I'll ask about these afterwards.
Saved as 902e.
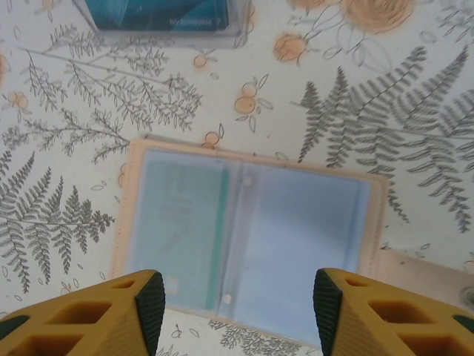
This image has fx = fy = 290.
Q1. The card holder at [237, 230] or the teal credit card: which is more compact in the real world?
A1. the teal credit card

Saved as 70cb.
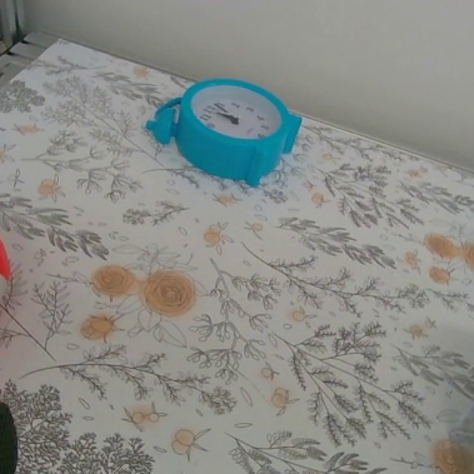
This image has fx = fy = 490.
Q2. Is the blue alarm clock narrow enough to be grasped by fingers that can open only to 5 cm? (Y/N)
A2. N

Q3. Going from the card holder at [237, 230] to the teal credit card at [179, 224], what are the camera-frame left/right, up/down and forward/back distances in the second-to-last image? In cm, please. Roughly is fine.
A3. 4 cm left, 0 cm up, 1 cm forward

